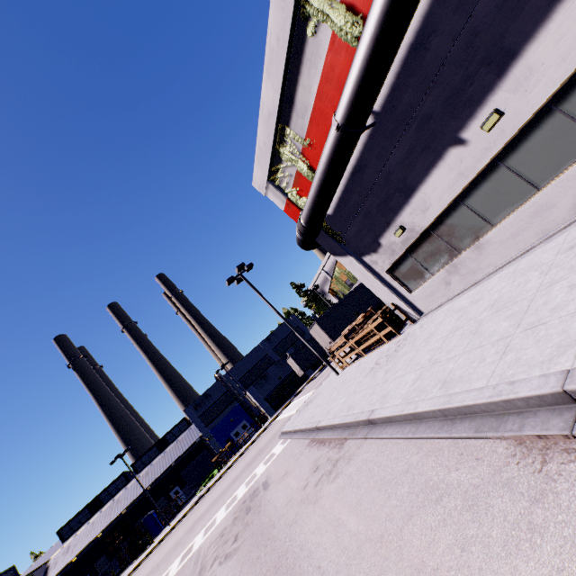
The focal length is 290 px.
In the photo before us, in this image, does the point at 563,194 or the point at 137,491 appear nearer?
the point at 563,194

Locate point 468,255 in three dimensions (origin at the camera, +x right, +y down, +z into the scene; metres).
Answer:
(6.15, -1.12, 9.82)

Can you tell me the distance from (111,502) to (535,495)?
5899 centimetres

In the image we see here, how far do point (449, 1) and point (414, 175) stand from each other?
13.6 feet

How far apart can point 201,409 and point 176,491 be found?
14.0 metres

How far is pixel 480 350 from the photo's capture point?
18.0 ft

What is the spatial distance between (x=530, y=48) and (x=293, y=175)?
29.3 feet

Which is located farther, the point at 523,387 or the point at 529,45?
the point at 529,45

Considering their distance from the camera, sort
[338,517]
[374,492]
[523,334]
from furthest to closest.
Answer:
[338,517], [374,492], [523,334]

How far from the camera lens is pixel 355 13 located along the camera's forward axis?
8062mm

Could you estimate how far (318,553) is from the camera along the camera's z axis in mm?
5012

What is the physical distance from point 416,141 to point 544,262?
500 centimetres

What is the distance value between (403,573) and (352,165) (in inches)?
439

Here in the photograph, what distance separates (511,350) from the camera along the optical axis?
15.1ft

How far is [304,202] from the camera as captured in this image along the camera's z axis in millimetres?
14062

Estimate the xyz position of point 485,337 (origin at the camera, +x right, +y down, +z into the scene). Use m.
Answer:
(3.94, 0.98, 5.74)

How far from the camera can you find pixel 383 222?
1153cm

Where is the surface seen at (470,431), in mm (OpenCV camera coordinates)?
(2652, 2089, 4191)

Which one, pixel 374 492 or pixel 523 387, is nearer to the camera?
pixel 523 387

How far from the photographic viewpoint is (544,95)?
6.43 meters

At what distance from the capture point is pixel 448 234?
32.9 feet

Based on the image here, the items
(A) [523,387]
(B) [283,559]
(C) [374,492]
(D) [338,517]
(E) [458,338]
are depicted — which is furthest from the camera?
(E) [458,338]

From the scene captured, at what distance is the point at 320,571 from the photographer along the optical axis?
4.55 meters
